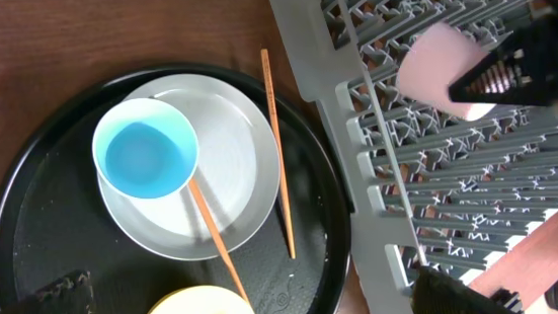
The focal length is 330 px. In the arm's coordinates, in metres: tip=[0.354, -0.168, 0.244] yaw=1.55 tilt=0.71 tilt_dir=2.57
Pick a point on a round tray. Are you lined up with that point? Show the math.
Round tray: at (26, 241)
Spot straight below the gripper: (148, 234)
Gap right in the picture ≈ -0.101 m
Gap up in the picture ≈ -0.004 m
Picture right, in the arm's axes = (cos(yaw), sin(yaw)) = (cos(1.55), sin(1.55)) = (0.021, 1.000)
Picture up, in the arm's axes = (-sin(yaw), cos(yaw)) = (-1.000, 0.021)
Move = gap right · picture right + gap up · picture up = -0.101 · (0.021, 1.000) + (-0.004) · (-1.000, 0.021) = (0.002, -0.101) m
Goal = tip + move = (0.354, -0.168) + (0.002, -0.101) = (0.356, -0.269) m
Distance to move = √(0.002² + (-0.101)²) = 0.101 m
Lined up (within 0.02 m)? 0.101 ≥ 0.02, so no
